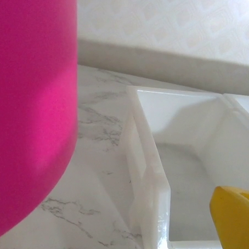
(1) Estimate how far the tray at (148, 163) sits to the left or right of the gripper tips. Tell me briefly.
Solution: Approximately 0.034 metres right.
(2) From the fingertips, how far forward (along the gripper axis) is the tray at (148, 163)? Tell me briefly.
Solution: Around 0.060 metres to go.
